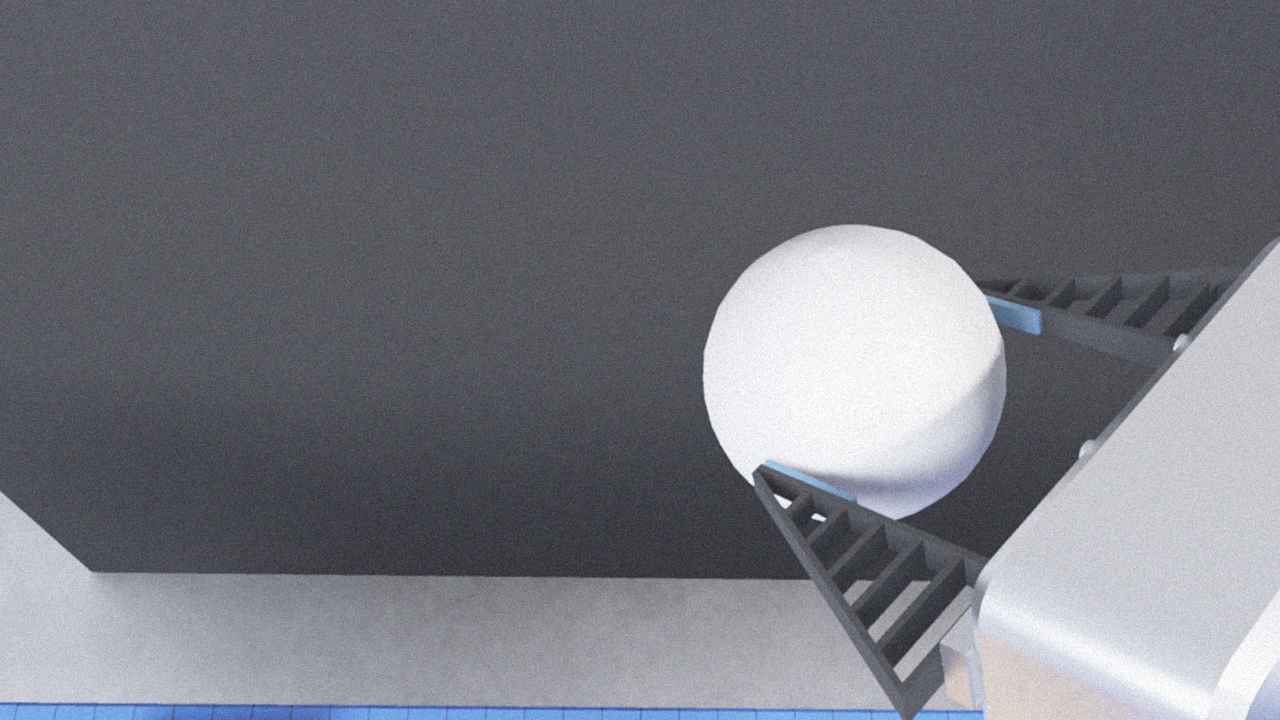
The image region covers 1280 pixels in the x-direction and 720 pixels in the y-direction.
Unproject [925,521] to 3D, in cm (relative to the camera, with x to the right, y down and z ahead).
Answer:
(23.5, 13.3, 107.6)

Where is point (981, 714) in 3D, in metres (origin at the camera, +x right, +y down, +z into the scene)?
(0.148, 0.153, 0.564)

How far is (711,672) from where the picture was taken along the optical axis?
3.861 feet

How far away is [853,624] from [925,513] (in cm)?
85.4

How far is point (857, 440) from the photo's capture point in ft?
0.861

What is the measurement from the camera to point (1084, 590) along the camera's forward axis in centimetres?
19.7

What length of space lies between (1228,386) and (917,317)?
0.061m

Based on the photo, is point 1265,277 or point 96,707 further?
point 96,707

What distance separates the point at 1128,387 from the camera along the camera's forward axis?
849 millimetres

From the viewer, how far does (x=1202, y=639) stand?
18.5cm

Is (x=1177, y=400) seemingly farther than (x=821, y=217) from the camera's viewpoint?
No

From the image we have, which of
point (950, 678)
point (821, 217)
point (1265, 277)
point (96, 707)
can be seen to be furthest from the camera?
point (821, 217)

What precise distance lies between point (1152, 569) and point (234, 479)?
891 millimetres

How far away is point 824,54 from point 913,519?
23.38 inches

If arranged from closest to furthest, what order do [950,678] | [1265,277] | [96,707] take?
[950,678] < [1265,277] < [96,707]

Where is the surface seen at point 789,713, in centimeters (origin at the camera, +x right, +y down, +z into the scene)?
(6.4, 15.2, 56.2)

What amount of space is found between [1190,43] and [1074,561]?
0.421 metres

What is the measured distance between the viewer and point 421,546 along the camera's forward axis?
1.136m

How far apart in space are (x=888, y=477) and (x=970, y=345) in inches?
1.25

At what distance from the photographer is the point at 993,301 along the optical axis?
0.297 m

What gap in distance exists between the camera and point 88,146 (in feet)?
2.030

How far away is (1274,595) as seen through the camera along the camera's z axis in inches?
7.41
